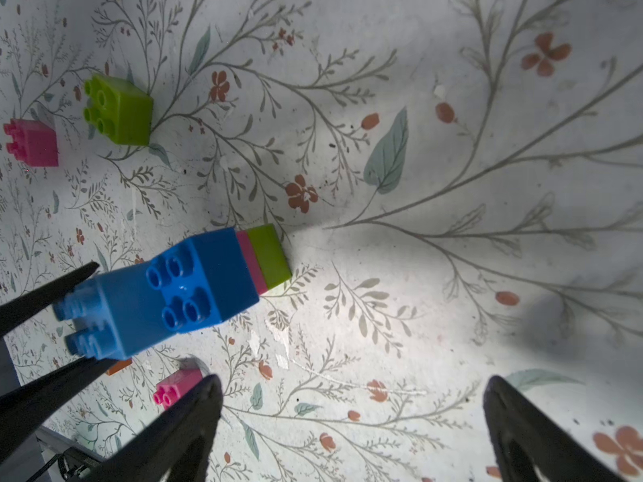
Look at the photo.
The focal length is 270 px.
- Suppose the image is cut down the middle and the two halves trade places. Would the blue square lego brick near 199,273 then sit in the left-hand half?
(1) yes
(2) no
- 2
- If a depth image from this camera shows near things brighter, would the blue square lego brick near 199,273 appear darker than the lime green plastic brick near 119,109?
(1) no
(2) yes
- 1
- If the pink brick near 173,387 and the blue square lego brick near 199,273 swapped places, would the pink brick near 173,387 look bigger to the camera afterward?
(1) yes
(2) no
- 1
- If a pan meant to centre the lime green plastic brick near 119,109 went the wrong way, which edge of the view would the lime green plastic brick near 119,109 drift toward, left or right?
(1) left
(2) right
- 1
- Starting from the centre of the picture, which direction leads toward the blue square lego brick near 199,273, left or right?
(1) right
(2) left
- 2
